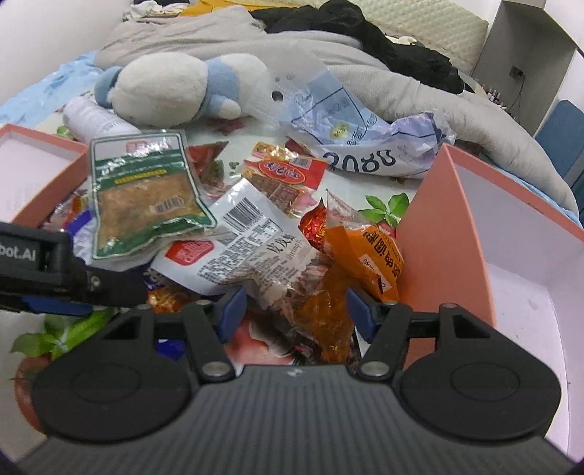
what is distance between point (508, 83) and the orange translucent snack packet near (329, 311)
A: 86 inches
B: 47 inches

A

How far from the camera would you say the orange translucent snack packet near (329, 311) is?
A: 7 inches
B: 5 inches

A

What distance is there between point (451, 411) and point (307, 328)?
A: 5 inches
B: 3 inches
C: 1 inch
D: 2 inches

A

Judging from the image, how far is point (464, 104) from point (232, 204)?
A: 16 inches
B: 24 inches

B

Relative to the camera, is point (451, 411) nearer than point (508, 83)?
A: Yes
B: No

A

